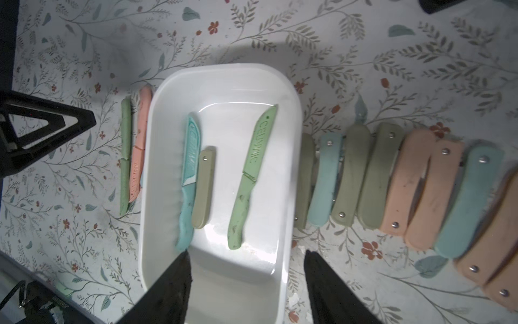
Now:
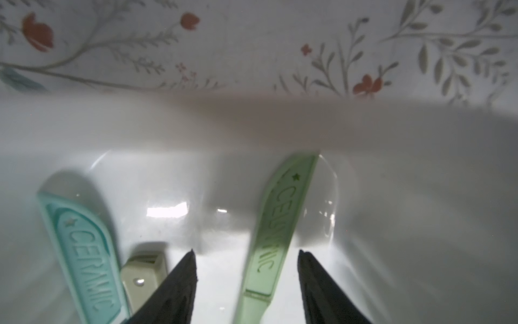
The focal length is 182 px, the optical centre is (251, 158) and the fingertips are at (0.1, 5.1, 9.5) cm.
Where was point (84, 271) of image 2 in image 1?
[189, 149]
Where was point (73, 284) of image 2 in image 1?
[184, 154]
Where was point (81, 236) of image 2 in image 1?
[192, 134]
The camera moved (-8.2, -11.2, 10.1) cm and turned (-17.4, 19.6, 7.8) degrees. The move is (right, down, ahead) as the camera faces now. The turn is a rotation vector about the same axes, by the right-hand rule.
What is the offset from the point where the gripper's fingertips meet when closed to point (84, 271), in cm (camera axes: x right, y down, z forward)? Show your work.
Same point in image 1: (189, 149)
Lens distortion: small
With the camera's turn undone = (189, 149) rotated by (17.4, -19.6, -7.8) degrees = (94, 98)
Parallax in y = 98 − 271 = -173 px
Pixels from centre = 98 − 158 = -60 px
Depth = (focal length × move down − pixels from centre × move ahead) ÷ parallax = (182 × (-11.2) − (-60) × 10.1) ÷ (-173) = (-2038.4 − (-606)) ÷ (-173) = -1432.4 ÷ (-173) = 8.3 cm
Right of the camera ≈ -7.6 cm
Down from the camera ≈ 4.8 cm
From the fingertips = (right, down, depth) − fingertips = (-7.6, 4.8, 8.3) − (0.1, 5.1, 9.5) = (-7.7, -0.3, -1.2) cm
Between the fingers? no
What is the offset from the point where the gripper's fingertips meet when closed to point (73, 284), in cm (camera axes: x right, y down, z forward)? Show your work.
Same point in image 1: (184, 154)
Lens distortion: small
With the camera's turn undone = (184, 154) rotated by (17.4, -19.6, -7.8) degrees = (88, 106)
Parallax in y = 106 − 284 = -178 px
Pixels from centre = 106 − 158 = -52 px
Depth = (focal length × move down − pixels from centre × move ahead) ÷ parallax = (182 × (-11.2) − (-52) × 10.1) ÷ (-178) = (-2038.4 − (-525.2)) ÷ (-178) = -1513.2 ÷ (-178) = 8.5 cm
Right of the camera ≈ -8.4 cm
Down from the camera ≈ 5.5 cm
From the fingertips = (right, down, depth) − fingertips = (-8.4, 5.5, 8.5) − (0.1, 5.1, 9.5) = (-8.5, 0.4, -1.0) cm
Between the fingers? no
